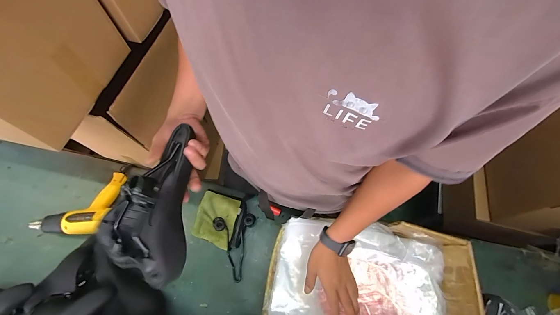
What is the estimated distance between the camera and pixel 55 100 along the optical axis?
1.506 ft

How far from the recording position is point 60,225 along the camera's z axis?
695mm

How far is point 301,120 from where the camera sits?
0.248 m

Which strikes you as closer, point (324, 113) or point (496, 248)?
point (324, 113)

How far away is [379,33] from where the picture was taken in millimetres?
161

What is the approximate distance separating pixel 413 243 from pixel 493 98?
21.33 inches

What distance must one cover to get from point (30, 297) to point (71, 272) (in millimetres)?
135

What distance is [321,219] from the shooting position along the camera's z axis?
64.8 cm

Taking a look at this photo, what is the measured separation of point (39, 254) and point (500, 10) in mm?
1108

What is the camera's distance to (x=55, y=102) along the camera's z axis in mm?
459

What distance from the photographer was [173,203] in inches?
15.66

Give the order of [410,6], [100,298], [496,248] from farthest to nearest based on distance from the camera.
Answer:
1. [496,248]
2. [100,298]
3. [410,6]

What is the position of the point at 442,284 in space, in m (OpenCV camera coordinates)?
(0.386, 0.303, 0.569)

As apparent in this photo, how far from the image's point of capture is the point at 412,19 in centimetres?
14.8

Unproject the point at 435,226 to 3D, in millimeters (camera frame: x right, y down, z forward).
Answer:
(714, 317, 1097)

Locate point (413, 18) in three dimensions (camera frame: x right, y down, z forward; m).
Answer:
(0.082, -0.086, 0.147)

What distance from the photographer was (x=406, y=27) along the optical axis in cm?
15.2

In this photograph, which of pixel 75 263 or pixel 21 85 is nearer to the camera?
pixel 21 85

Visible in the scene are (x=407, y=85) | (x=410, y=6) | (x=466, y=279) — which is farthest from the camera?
(x=466, y=279)

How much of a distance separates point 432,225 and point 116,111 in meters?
1.290

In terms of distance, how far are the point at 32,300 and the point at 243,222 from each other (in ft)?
1.814

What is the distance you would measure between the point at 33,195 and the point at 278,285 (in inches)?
34.29

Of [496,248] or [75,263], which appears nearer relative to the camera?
[75,263]
